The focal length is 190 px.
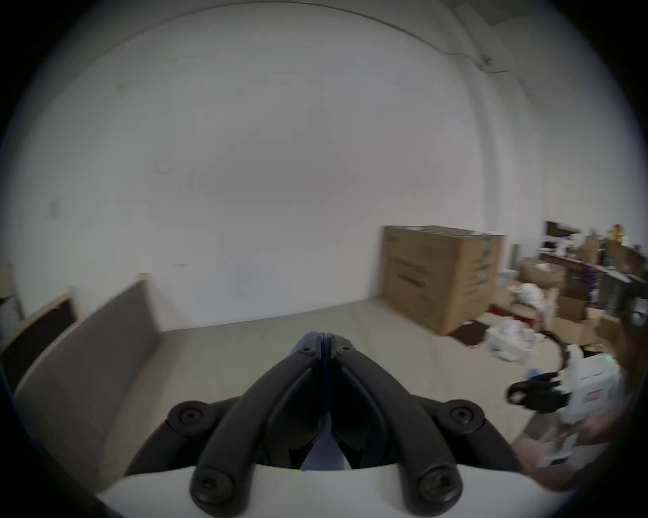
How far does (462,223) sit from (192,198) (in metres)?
2.19

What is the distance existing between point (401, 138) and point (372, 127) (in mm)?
256

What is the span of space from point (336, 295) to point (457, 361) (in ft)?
2.67

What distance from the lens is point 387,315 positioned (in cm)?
106.7

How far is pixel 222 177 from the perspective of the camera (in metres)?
0.88

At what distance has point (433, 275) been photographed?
2.779 feet

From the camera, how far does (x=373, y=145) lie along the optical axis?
109.8 centimetres

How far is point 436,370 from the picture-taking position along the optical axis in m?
0.59

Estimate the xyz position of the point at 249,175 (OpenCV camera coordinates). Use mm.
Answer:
(-400, -457, 921)

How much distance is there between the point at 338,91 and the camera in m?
0.94

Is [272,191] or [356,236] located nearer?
[272,191]

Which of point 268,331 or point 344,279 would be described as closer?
point 268,331

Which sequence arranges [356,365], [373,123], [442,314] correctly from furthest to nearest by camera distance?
[373,123]
[442,314]
[356,365]

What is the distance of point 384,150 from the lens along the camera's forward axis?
1.13m

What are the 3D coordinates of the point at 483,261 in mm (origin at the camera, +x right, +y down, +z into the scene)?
(819, 7, 771)

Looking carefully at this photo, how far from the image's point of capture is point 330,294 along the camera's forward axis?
122.2cm

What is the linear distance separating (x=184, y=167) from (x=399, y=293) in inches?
57.73

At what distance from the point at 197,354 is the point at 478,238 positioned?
4.822 ft

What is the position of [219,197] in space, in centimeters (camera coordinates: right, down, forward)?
(-56.0, -33.4, 89.3)

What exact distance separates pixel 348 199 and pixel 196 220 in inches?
34.88

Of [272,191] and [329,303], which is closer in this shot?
[272,191]

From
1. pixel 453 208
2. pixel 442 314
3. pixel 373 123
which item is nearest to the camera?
pixel 442 314

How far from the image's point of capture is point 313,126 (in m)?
0.96
